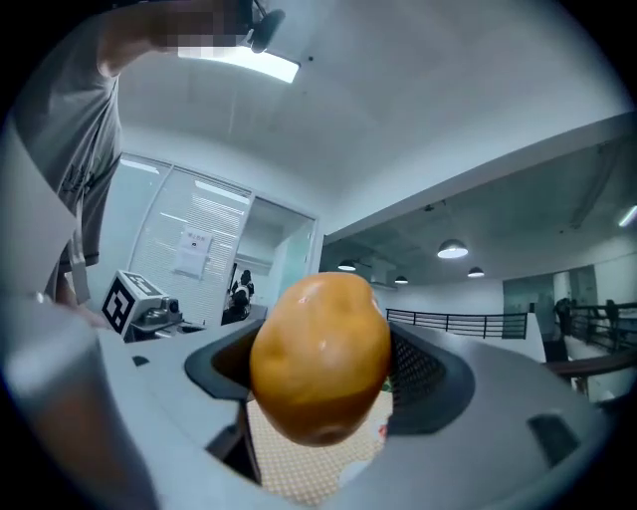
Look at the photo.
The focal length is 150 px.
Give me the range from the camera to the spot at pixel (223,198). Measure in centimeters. Roughly 158.4 cm.
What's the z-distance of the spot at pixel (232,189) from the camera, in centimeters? Roughly 165.0 cm.
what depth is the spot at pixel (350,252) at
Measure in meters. Roughly 5.928 m.
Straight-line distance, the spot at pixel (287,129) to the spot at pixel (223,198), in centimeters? Roughly 155.7 cm.
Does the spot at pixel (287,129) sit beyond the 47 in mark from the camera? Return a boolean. True
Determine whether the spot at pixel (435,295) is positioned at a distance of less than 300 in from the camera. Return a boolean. True
